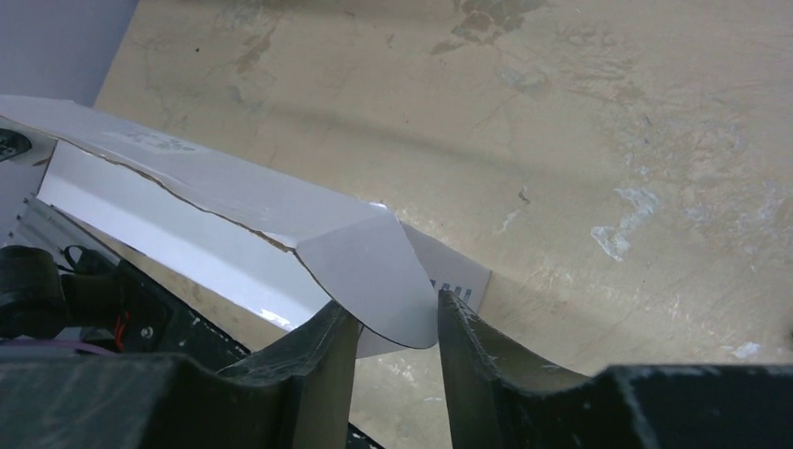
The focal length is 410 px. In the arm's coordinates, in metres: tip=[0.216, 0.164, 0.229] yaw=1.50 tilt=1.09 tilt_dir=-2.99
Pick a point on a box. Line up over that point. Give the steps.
Box: pixel (290, 247)
Spot straight below the gripper: (398, 301)
Gap right in the picture ~ -0.012 m
Gap up in the picture ~ 0.013 m
Picture right, in the arm's axes = (cos(yaw), sin(yaw)) = (cos(1.50), sin(1.50)) = (0.071, 0.997)
Picture up, in the arm's axes = (-sin(yaw), cos(yaw)) = (-0.997, 0.071)
Move = gap right * picture right + gap up * picture up = -0.012 * (0.071, 0.997) + 0.013 * (-0.997, 0.071) = (-0.014, -0.011) m
New position = tip + move = (0.216, 0.164) + (-0.014, -0.011) = (0.202, 0.153) m
Length of the move = sqrt((-0.014)**2 + (-0.011)**2) = 0.018 m
Lined up to begin with (within 0.02 m)? 0.018 < 0.02, so yes
